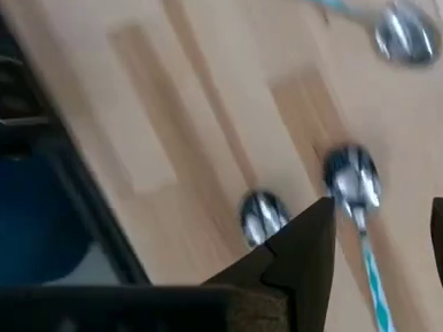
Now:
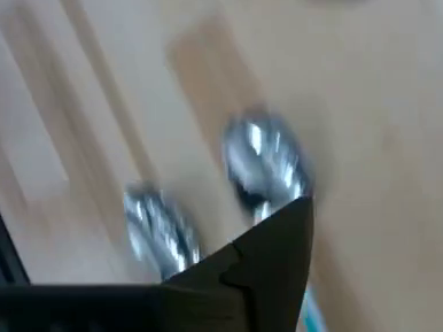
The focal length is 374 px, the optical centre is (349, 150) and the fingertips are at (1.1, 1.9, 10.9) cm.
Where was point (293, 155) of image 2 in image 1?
[373, 174]
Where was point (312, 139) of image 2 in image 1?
[379, 158]
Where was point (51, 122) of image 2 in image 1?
[160, 129]
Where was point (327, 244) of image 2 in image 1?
[387, 235]
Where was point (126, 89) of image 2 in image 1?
[234, 111]
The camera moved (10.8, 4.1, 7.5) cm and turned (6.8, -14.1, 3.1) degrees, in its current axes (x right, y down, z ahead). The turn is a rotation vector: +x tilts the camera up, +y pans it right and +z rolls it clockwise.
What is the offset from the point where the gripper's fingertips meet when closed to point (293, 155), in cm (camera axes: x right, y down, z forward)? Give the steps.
In image 1: (373, 174)
Lens distortion: small
Corrected for the turn = (373, 174) rotated by (-6.8, 14.1, -3.1) degrees = (473, 218)
Shift in x = 473 - 293 = 180 px
Pixels from centre = 473 - 349 = 124 px
Depth = (focal length * move right - pixels from centre * move ahead) / shift = (374 * 10.8 - 124 * 7.5) / 180 = (4039.2 - 930) / 180 = 3109.2 / 180 = 17.3 cm
Right of the camera = (x - centre x) * depth / focal length = (293 - 349) * 17.3 / 374 = -2.6 cm
Down from the camera = (y - centre y) * depth / focal length = (155 - 150) * 17.3 / 374 = 0.2 cm
From the fingertips = (right, down, depth) - fingertips = (-2.6, 0.2, 17.3) - (1.1, 1.9, 10.9) = (-3.7, -1.7, 6.4) cm
Is that point where the fingertips would close? no
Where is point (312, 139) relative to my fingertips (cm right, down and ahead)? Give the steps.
In image 1: (379, 158)
Lens distortion: small
Corrected for the turn = (379, 158) rotated by (-6.8, 14.1, -3.1) degrees = (478, 200)
Shift in x = 478 - 312 = 166 px
Pixels from centre = 478 - 349 = 129 px
Depth = (focal length * move right - pixels from centre * move ahead) / shift = (374 * 10.8 - 129 * 7.5) / 166 = (4039.2 - 967.5) / 166 = 3071.7 / 166 = 18.5 cm
Right of the camera = (x - centre x) * depth / focal length = (312 - 349) * 18.5 / 374 = -1.8 cm
Down from the camera = (y - centre y) * depth / focal length = (139 - 150) * 18.5 / 374 = -0.5 cm
From the fingertips = (right, down, depth) - fingertips = (-1.8, -0.5, 18.5) - (1.1, 1.9, 10.9) = (-2.9, -2.4, 7.6) cm
Is that point where the fingertips would close? no
